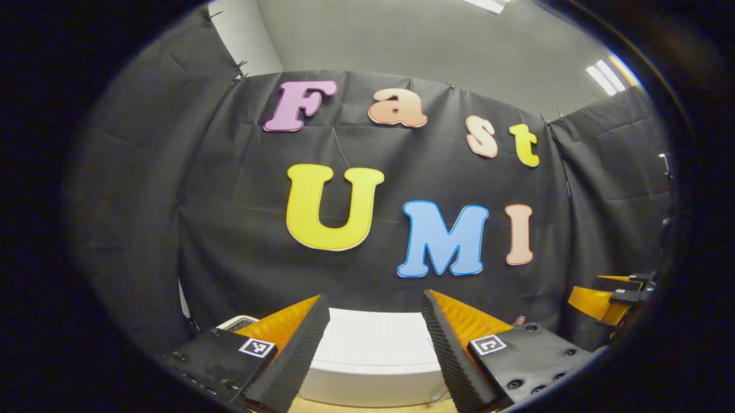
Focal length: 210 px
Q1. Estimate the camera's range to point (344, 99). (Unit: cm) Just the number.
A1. 76

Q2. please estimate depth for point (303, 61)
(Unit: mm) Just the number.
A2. 1679

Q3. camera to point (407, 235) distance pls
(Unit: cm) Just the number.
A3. 68

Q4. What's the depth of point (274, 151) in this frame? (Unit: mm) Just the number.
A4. 692

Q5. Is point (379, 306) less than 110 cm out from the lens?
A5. Yes.

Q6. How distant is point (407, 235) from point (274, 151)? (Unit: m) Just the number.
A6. 0.60

